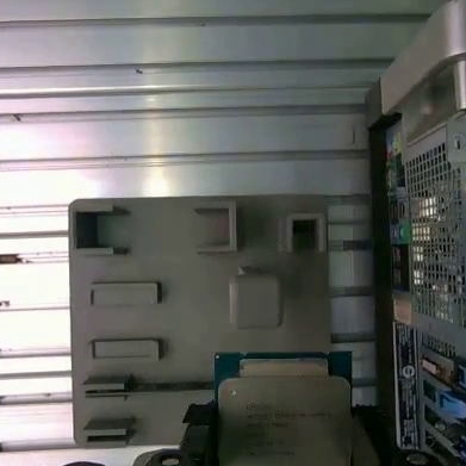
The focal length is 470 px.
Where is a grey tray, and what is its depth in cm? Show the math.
Pixel: (185, 260)
Edge pixels: (71, 323), (330, 315)
Apparent size = √((330 − 71)² + (323 − 315)²) = 259 px
Real size ≈ 21.8 cm
Depth = focal length × real size / apparent size = 470 × 21.8 / 259 = 39.6 cm
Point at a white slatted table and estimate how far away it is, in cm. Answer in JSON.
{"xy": [175, 94], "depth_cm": 40.4}
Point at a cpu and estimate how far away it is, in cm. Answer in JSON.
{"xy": [283, 429], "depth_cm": 14.5}
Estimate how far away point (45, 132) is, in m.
0.399
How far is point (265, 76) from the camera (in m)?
0.407
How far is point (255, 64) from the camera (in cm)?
40.7
